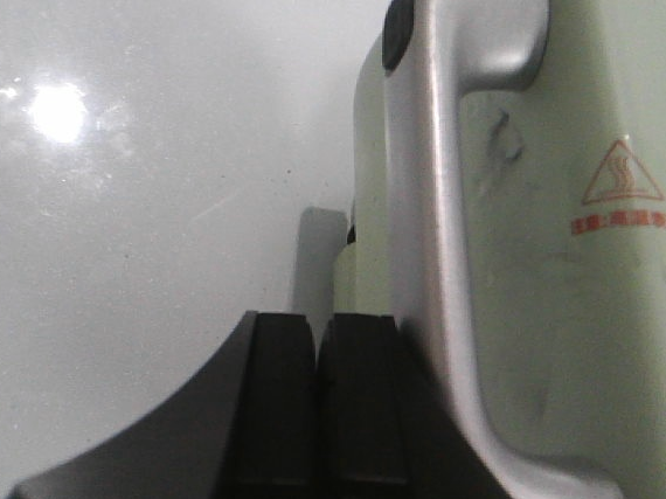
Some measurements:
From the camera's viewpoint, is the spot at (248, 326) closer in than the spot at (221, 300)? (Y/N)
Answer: Y
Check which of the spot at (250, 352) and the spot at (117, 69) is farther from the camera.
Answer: spot at (117, 69)
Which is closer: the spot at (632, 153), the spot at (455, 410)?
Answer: spot at (455, 410)
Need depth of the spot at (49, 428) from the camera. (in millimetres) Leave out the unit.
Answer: 273
